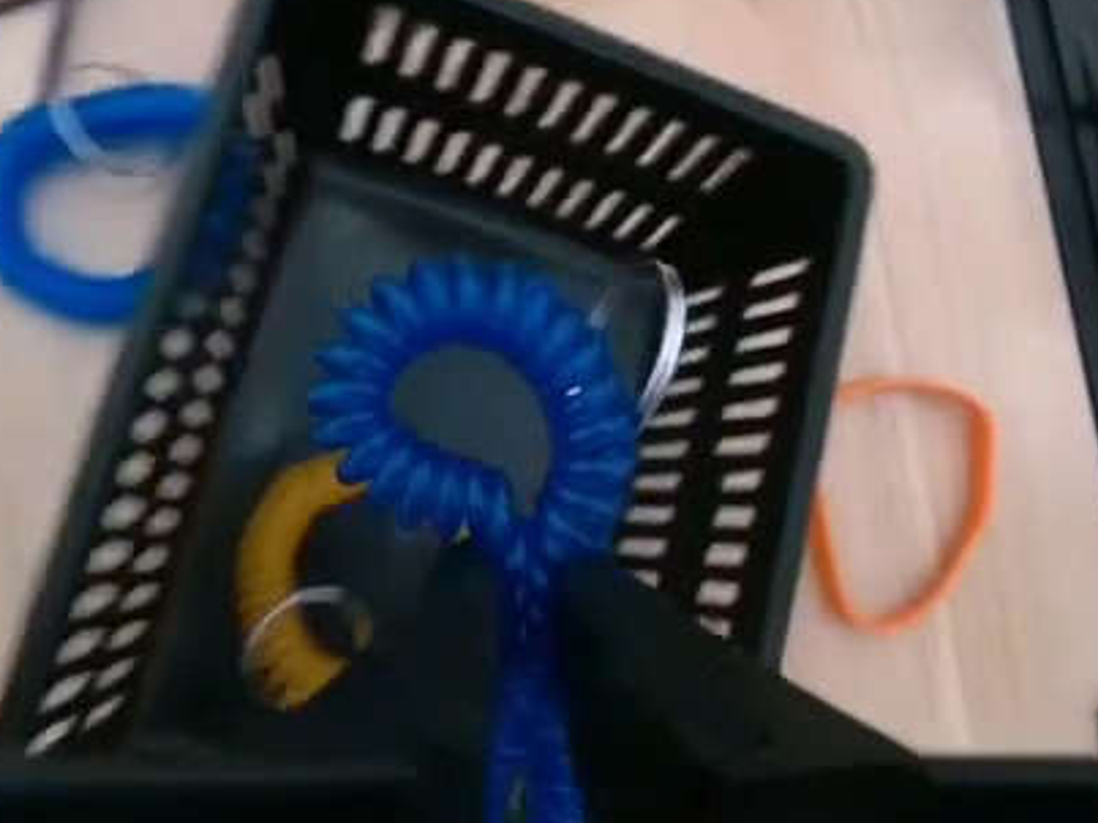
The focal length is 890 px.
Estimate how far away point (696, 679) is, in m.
0.070
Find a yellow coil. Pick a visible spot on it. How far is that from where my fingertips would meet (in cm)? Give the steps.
Where the fingertips would meet: pixel (527, 589), depth ≈ 11.0 cm
Yellow coil: pixel (290, 663), depth ≈ 16.9 cm
Forward = object depth − fingertip depth = 16.9 − 11.0 = 5.9 cm
Right of the fingertips ≈ -4.0 cm
Down from the fingertips ≈ 2.5 cm
Straight-line distance = √(forward² + right² + down²) = √(5.9² + (-4.0)² + 2.5²) = 7.6 cm
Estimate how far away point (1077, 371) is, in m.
0.232
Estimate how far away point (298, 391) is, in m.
0.182
